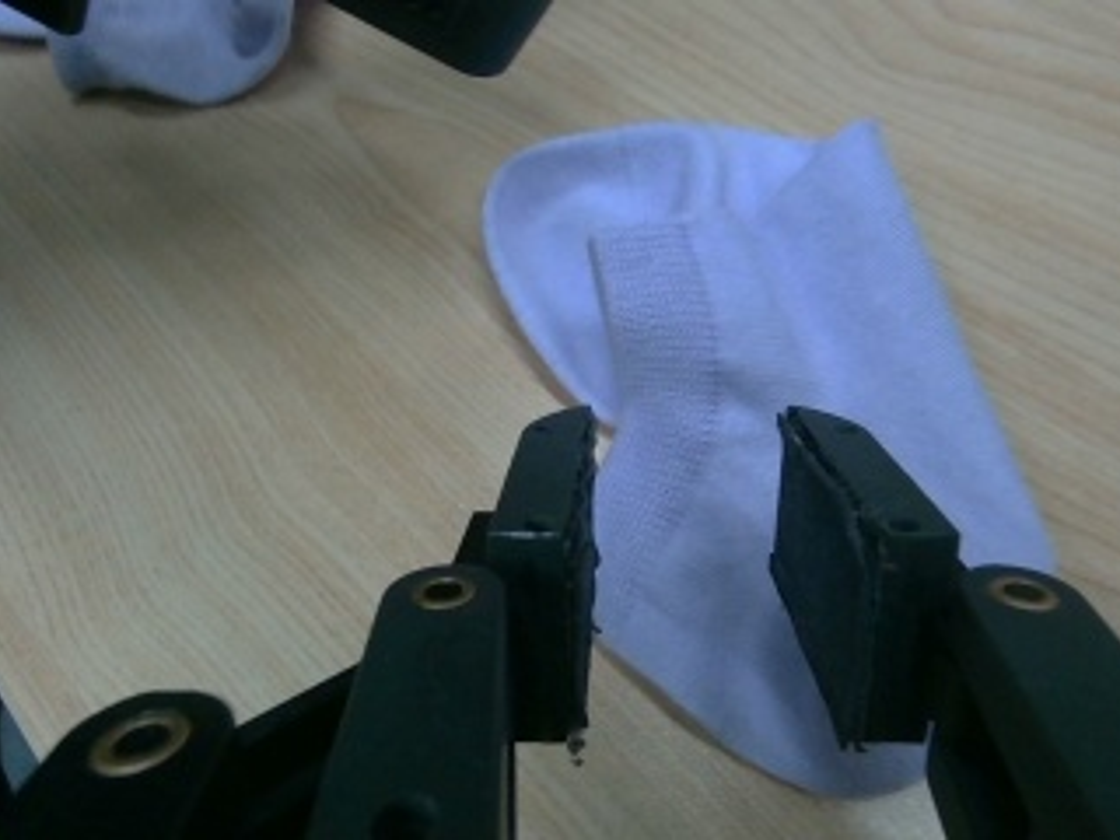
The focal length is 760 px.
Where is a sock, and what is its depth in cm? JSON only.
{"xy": [190, 50], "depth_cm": 19.6}
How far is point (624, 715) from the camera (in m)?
0.121
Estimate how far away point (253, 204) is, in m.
0.178
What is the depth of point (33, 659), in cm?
13.2
